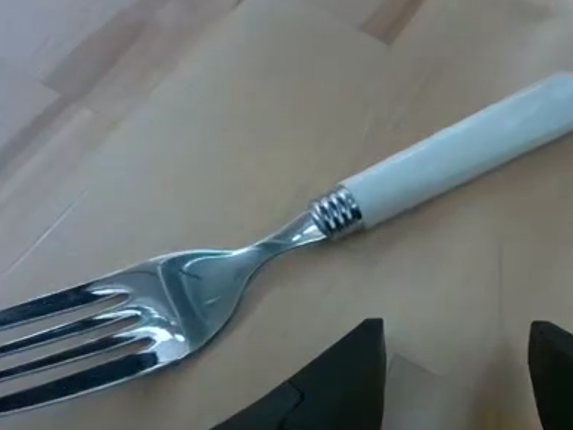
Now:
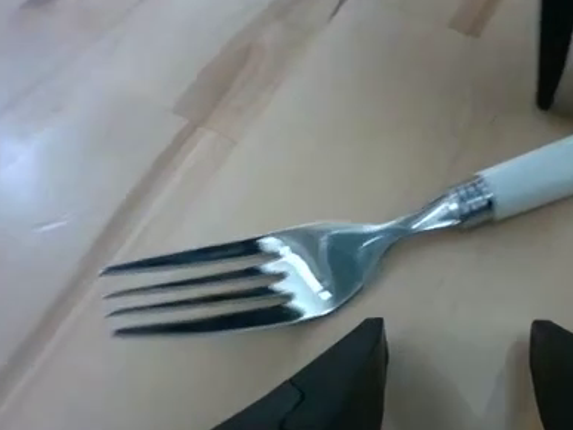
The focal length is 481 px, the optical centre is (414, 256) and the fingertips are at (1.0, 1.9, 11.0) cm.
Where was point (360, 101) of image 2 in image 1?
[254, 100]
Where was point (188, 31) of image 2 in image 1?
out of view
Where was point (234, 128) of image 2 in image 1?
[115, 108]
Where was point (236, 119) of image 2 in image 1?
[118, 98]
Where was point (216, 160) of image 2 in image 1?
[89, 142]
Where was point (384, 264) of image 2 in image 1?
[251, 291]
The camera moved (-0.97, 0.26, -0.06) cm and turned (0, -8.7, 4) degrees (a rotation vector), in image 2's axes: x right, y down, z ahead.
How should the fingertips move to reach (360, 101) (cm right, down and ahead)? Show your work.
Match in image 1: (254, 100)
Lens distortion: small
With the camera's turn undone = (254, 100) rotated by (0, 8.7, -4) degrees = (322, 115)
Shift in x = 322 − 360 = -38 px
Pixels from centre = 322 − 414 = -92 px
Depth = (focal length × move right − pixels from centre × move ahead) ÷ shift = (481 × (-0.97) − (-92) × (-0.06)) ÷ (-38) = (-466.57 − 5.52) ÷ (-38) = -472.09 ÷ (-38) = 12.4 cm
Right of the camera = (x − centre x) × depth ÷ focal length = (360 − 414) × 12.4 ÷ 481 = -1.4 cm
Down from the camera = (y − centre y) × depth ÷ focal length = (101 − 256) × 12.4 ÷ 481 = -4.0 cm
Offset = (right, down, depth) − fingertips = (-1.4, -4.0, 12.4) − (1.0, 1.9, 11.0) = (-2.4, -5.9, 1.4) cm
If I closed now, would that point be between the fingertips? no
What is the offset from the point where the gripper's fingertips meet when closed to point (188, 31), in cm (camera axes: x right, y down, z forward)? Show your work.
Match in image 1: out of view, so can't triangulate
Estimated depth ≈ 14.1 cm
Right of the camera = (x − centre x) × depth ÷ focal length = (188 − 414) × 14.1 ÷ 481 = -6.6 cm
Down from the camera = (y − centre y) × depth ÷ focal length = (31 − 256) × 14.1 ÷ 481 = -6.6 cm
Offset = (right, down, depth) − fingertips = (-6.6, -6.6, 14.1) − (1.0, 1.9, 11.0) = (-7.6, -8.5, 3.1) cm
If I closed now, would that point be between the fingertips? no
